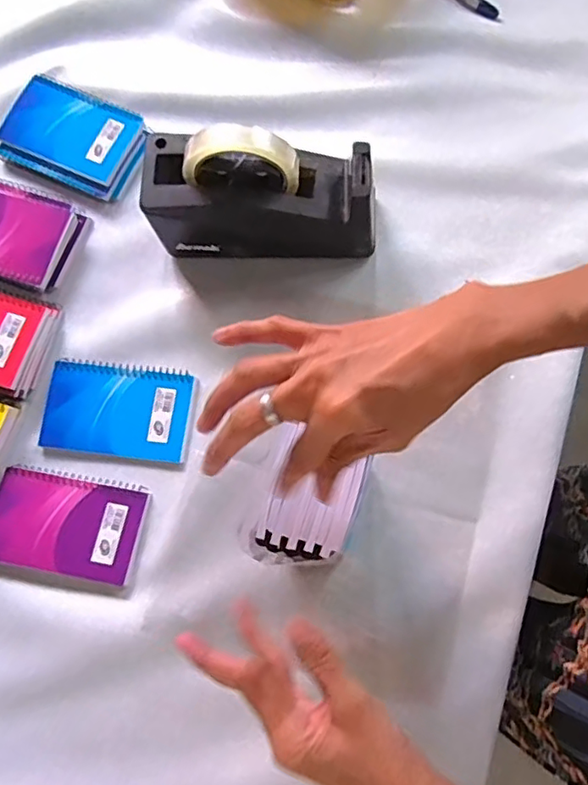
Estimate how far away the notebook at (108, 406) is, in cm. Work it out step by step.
Edges: (45, 403), (192, 421)
Actual span ≈ 13.6 cm
Span in pixels = √((192 - 45)² + (421 - 403)²) = 148 px
Focal length ≈ 580 px
Depth = focal length · actual span / span in pixels = 580 · 13.6 / 148 = 53.3 cm
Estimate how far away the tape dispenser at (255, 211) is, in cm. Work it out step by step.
Edges: (139, 194), (374, 200)
Actual span ≈ 21.0 cm
Span in pixels = √((374 - 139)² + (200 - 194)²) = 235 px
Depth = focal length · actual span / span in pixels = 580 · 21.0 / 235 = 51.8 cm
